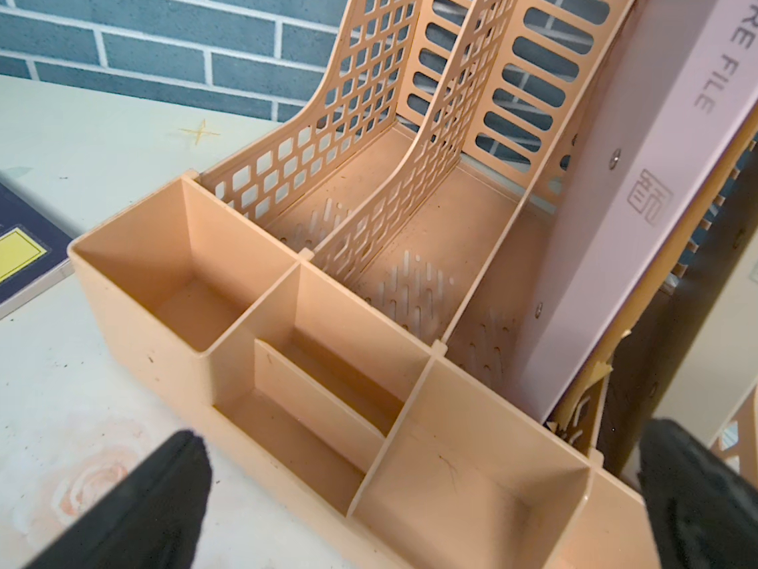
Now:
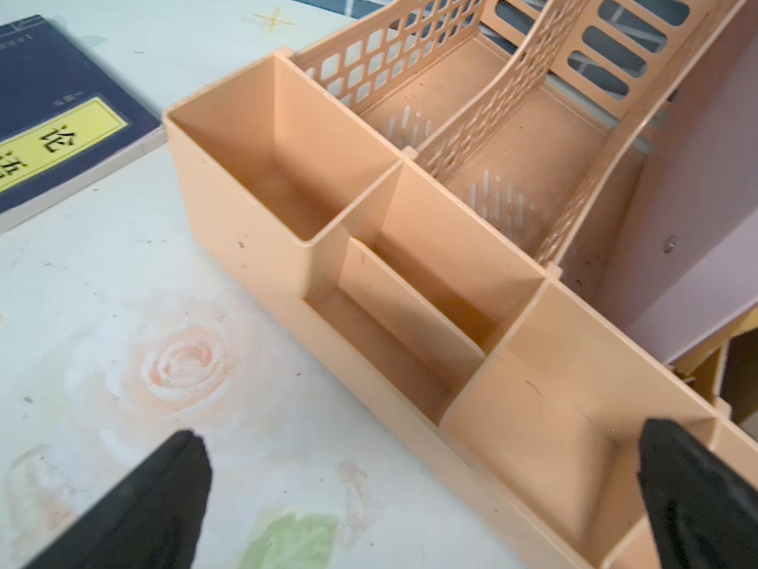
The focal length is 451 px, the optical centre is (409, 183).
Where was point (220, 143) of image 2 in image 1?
[132, 263]
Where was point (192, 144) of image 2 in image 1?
[96, 273]
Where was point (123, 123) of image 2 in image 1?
[43, 250]
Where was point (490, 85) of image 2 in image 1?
[389, 179]
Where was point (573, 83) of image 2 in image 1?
[483, 160]
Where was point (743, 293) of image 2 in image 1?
[578, 351]
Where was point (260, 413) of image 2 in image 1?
hidden
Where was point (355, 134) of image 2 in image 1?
[258, 242]
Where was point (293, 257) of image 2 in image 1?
[195, 367]
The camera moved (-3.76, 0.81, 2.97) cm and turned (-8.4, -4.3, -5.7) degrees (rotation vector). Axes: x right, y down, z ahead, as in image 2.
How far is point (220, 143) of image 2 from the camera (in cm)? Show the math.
Same point in image 1: (132, 263)
Lens distortion: small
With the camera's turn undone = (132, 263) rotated by (8.4, 4.3, 5.7) degrees = (176, 170)
Disparity in x = 176 − 220 = -44 px
Pixels from centre = 176 − 409 = -233 px
Depth = (focal length × move right − pixels from centre × move ahead) ÷ disparity = (451 × (-3.76) − (-233) × 2.97) ÷ (-44) = (-1695.76 − (-692.01)) ÷ (-44) = -1003.75 ÷ (-44) = 22.8 cm
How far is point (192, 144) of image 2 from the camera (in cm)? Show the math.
Same point in image 1: (96, 273)
Lens distortion: small
With the camera's turn undone = (96, 273) rotated by (8.4, 4.3, 5.7) degrees = (144, 175)
Disparity in x = 144 − 192 = -48 px
Pixels from centre = 144 − 409 = -265 px
Depth = (focal length × move right − pixels from centre × move ahead) ÷ disparity = (451 × (-3.76) − (-265) × 2.97) ÷ (-48) = (-1695.76 − (-787.05)) ÷ (-48) = -908.71 ÷ (-48) = 18.9 cm
